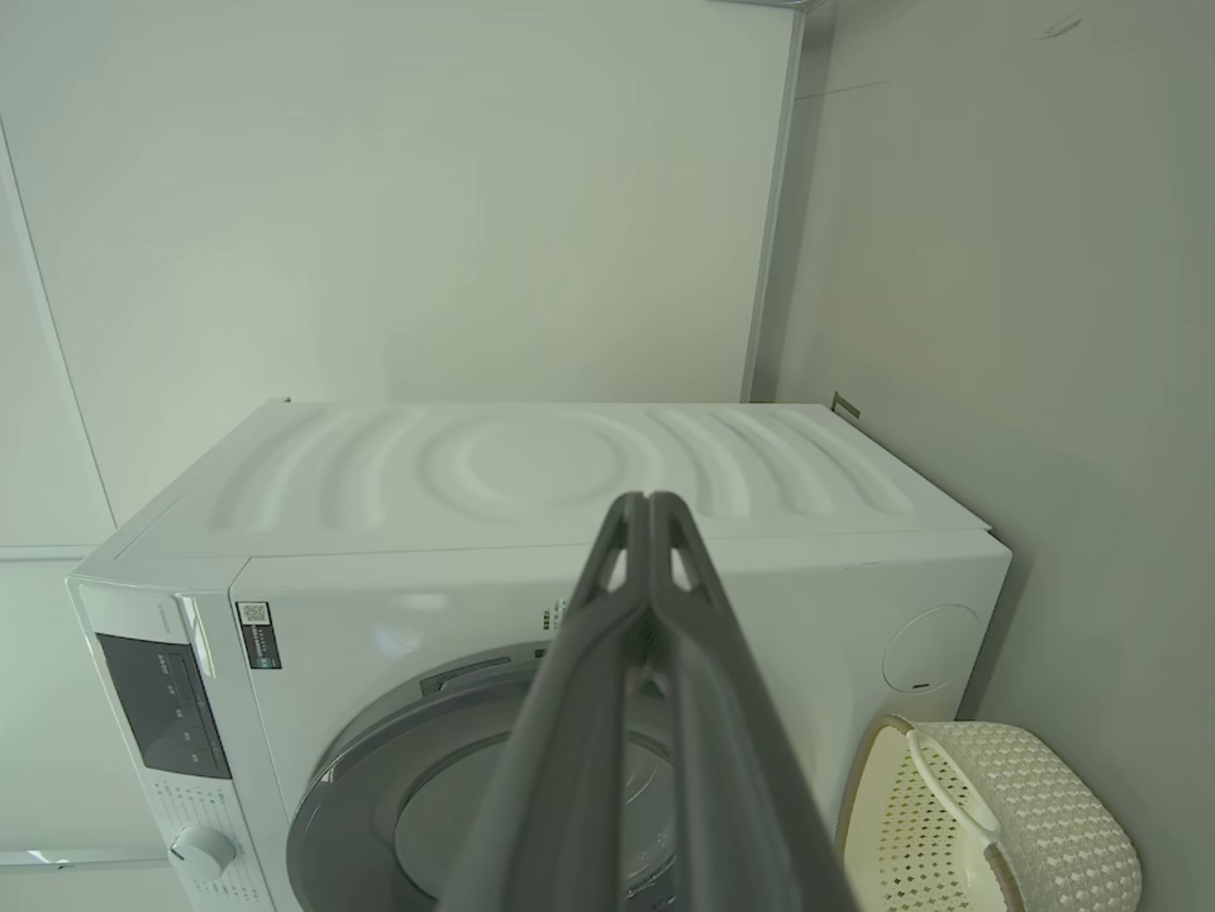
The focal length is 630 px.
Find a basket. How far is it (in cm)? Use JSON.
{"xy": [1034, 831], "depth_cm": 45.1}
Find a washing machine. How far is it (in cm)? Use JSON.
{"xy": [325, 593], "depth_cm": 51.9}
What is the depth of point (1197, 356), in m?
0.43
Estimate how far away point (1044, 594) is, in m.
0.55
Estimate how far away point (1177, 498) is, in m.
0.44
